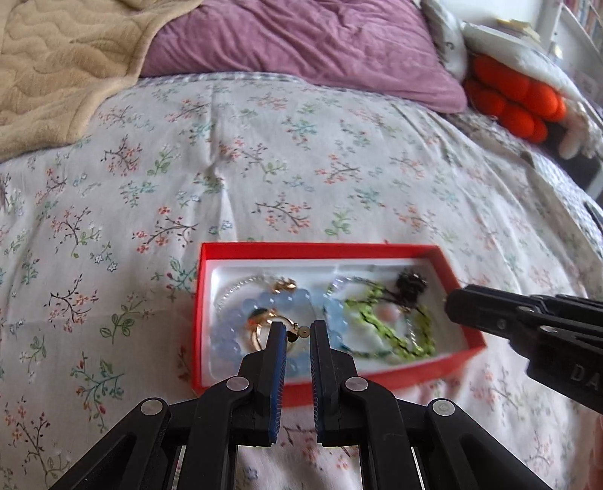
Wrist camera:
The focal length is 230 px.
The distance from the camera to the surface at <518, 166> is 16 inches.
The distance from the camera to the surface at <99, 280> is 7 inches.
The distance from the camera to the surface at <523, 265> is 11 inches.
The distance from the camera to the surface at <169, 359> is 6 inches.
The distance from the camera to the surface at <320, 94> is 16 inches.
The distance from the camera to the surface at <510, 197> is 15 inches.
